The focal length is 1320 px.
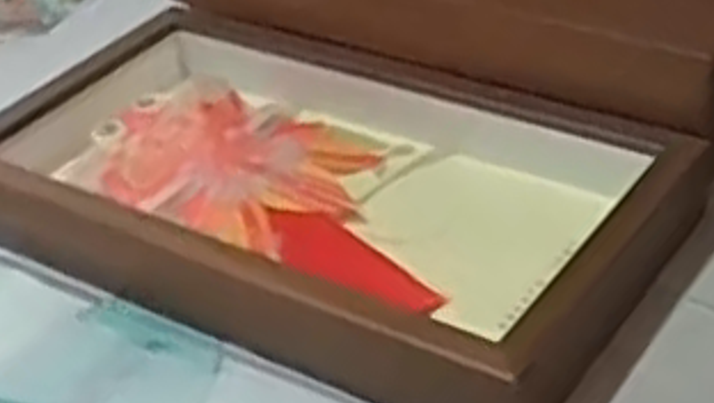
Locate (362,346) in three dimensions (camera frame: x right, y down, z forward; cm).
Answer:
(0.2, 6.2, 56.9)

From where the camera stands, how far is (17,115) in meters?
0.715

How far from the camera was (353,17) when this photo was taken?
2.464 ft

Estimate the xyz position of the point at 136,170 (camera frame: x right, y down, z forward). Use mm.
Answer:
(-118, -17, 705)

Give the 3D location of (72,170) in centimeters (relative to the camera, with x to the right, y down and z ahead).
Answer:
(-15.5, -1.7, 71.5)

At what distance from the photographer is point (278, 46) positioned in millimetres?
787

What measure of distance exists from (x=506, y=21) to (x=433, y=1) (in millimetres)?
45

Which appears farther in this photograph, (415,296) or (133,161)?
(133,161)

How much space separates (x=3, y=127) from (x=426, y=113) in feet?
0.762

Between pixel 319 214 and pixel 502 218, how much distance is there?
0.312 feet

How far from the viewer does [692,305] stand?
61.9 cm

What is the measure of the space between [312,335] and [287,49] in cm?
25.1

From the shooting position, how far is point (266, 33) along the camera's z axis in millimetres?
791

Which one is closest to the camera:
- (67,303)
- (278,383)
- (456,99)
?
(278,383)

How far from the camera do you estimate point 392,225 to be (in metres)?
0.676

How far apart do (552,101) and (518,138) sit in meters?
0.026

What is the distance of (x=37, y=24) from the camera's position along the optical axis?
909 mm

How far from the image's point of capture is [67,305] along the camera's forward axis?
65.1cm

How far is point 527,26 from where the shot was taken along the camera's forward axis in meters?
0.686

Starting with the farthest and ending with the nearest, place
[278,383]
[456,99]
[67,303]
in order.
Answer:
[456,99]
[67,303]
[278,383]

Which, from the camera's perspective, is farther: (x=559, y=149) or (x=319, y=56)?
(x=319, y=56)

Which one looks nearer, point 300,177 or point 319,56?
point 300,177
